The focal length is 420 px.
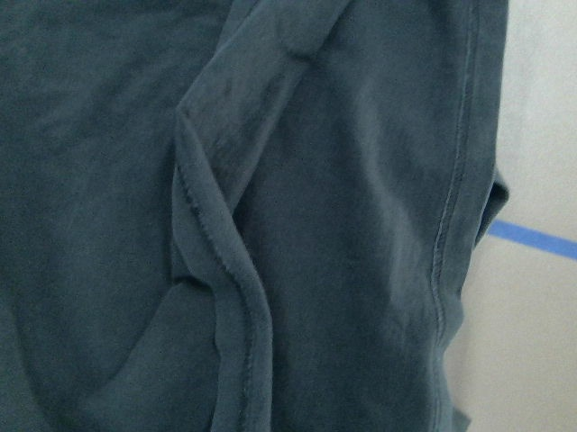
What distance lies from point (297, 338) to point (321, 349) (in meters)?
0.013

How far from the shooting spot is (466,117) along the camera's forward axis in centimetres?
23.3

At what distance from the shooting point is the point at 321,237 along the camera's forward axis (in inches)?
8.92

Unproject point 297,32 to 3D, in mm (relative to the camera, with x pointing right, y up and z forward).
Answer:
(4, 105, 241)

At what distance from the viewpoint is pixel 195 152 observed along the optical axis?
22.3 centimetres

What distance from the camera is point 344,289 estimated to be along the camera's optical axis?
0.221 metres

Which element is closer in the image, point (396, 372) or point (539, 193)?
point (396, 372)

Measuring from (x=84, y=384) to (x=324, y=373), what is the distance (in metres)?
0.119

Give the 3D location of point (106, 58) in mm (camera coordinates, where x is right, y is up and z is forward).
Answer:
(-109, 93, 249)

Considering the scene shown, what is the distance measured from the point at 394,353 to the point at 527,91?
0.171 meters

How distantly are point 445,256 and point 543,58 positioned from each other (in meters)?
0.137

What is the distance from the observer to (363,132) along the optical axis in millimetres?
235

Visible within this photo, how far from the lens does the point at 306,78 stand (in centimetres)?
24.2

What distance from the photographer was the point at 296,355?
216 millimetres

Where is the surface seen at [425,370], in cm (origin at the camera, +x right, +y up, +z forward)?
(6.7, -7.7, 20.6)

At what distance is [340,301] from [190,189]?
0.324ft

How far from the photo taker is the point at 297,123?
0.240 metres

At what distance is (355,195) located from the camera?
0.231 meters

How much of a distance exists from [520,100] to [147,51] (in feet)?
0.731

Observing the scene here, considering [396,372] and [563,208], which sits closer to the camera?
[396,372]

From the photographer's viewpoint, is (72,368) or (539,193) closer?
(72,368)
